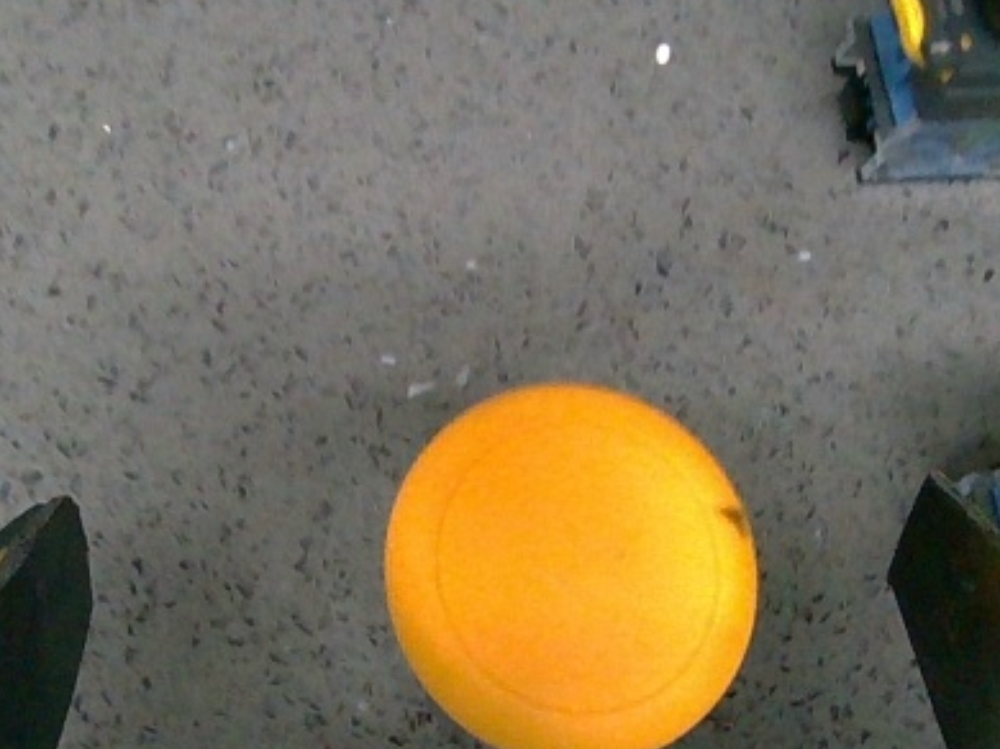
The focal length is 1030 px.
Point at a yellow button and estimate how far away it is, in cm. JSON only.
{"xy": [570, 547], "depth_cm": 10.1}
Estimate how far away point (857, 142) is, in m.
0.20
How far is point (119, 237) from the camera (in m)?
0.20
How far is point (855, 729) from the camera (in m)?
0.16
